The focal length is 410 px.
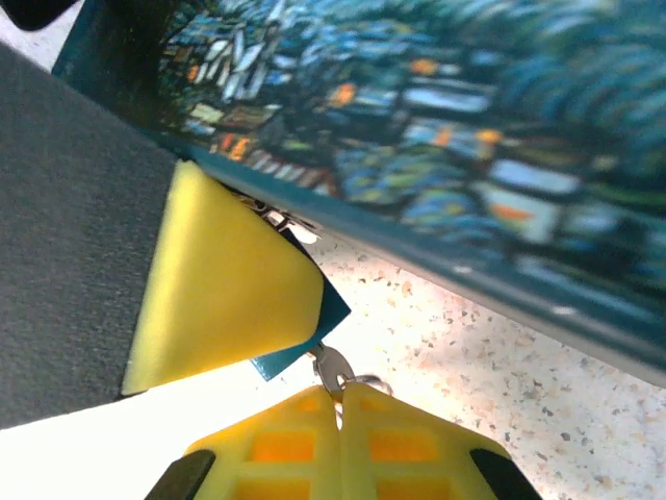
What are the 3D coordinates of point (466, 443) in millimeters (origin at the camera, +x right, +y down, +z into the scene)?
(21, 30, 65)

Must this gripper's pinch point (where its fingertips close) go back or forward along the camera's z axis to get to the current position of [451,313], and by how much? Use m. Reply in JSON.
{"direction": "forward", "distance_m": 0.043}

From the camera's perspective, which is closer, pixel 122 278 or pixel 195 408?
pixel 122 278

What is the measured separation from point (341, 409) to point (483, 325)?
7.2 cm

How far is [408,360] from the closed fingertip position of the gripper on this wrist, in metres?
0.051

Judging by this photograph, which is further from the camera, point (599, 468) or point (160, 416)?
point (160, 416)

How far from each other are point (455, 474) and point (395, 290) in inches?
3.52

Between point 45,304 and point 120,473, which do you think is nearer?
point 45,304

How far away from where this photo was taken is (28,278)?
48mm

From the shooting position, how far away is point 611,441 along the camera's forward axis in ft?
0.375

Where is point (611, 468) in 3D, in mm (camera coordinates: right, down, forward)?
(78, 60, 113)

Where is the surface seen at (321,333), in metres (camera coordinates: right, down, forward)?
(-0.003, 0.018, 0.093)

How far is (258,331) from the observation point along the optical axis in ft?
0.240

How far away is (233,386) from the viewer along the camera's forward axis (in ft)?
0.528

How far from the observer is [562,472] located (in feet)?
0.384

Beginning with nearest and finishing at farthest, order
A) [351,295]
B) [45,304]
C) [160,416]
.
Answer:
[45,304]
[351,295]
[160,416]

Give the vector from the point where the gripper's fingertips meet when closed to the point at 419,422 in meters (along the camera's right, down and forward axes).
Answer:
(0.014, -0.005, -0.021)

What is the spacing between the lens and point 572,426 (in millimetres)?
118

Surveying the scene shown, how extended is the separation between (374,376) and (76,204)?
0.113m

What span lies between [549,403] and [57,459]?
0.211 meters

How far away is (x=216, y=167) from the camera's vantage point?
0.214ft

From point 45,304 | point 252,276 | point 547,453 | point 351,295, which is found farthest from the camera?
point 351,295

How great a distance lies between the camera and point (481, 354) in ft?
0.428

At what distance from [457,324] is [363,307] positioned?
3.3 cm

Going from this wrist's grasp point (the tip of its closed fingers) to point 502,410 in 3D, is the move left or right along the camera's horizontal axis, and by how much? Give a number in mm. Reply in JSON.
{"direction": "right", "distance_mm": 51}

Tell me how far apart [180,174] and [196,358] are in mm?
28

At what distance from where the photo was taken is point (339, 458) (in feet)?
0.200
